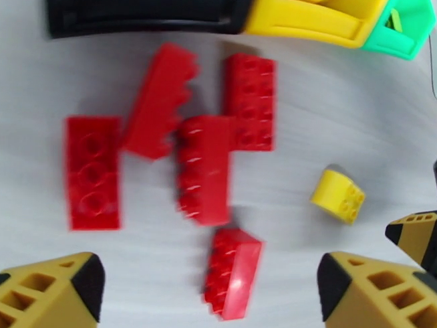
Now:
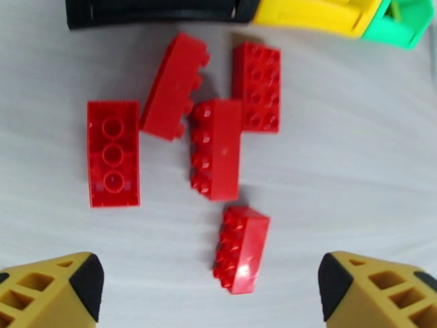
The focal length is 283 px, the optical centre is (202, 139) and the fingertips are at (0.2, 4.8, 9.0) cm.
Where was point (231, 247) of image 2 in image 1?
[221, 272]
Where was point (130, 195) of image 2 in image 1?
[112, 218]
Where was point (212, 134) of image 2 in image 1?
[201, 153]
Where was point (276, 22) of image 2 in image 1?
[270, 31]
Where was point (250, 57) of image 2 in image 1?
[243, 69]
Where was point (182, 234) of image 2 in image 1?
[169, 258]
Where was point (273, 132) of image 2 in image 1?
[267, 150]
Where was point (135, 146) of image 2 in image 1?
[117, 166]
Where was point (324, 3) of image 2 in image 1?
[321, 11]
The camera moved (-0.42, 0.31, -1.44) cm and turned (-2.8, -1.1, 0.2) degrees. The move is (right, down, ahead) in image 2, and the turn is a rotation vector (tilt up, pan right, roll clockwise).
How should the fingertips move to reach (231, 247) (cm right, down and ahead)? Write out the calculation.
Match in image 1: (221, 272)
Lens distortion: small
Corrected for the turn = (221, 272) rotated by (2.8, 1.1, -0.2) degrees = (226, 256)
Disparity in y = 256 - 247 = 9 px, too small to triangulate
Depth by eye ≈ 19.0 cm
Right of the camera ≈ 2.1 cm
Down from the camera ≈ 7.6 cm
From the fingertips = (right, down, depth) - fingertips = (2.1, 7.6, 19.0) - (0.2, 4.8, 9.0) = (1.9, 2.8, 10.0) cm
Would closing now pinch that exact spot? no
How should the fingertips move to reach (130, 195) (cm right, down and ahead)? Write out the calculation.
Match in image 1: (112, 218)
Lens distortion: too large to triangulate
Depth by eye ≈ 16.6 cm
Right of the camera ≈ -4.4 cm
Down from the camera ≈ 3.4 cm
From the fingertips = (right, down, depth) - fingertips = (-4.4, 3.4, 16.6) - (0.2, 4.8, 9.0) = (-4.6, -1.4, 7.6) cm
Would closing now pinch that exact spot? no
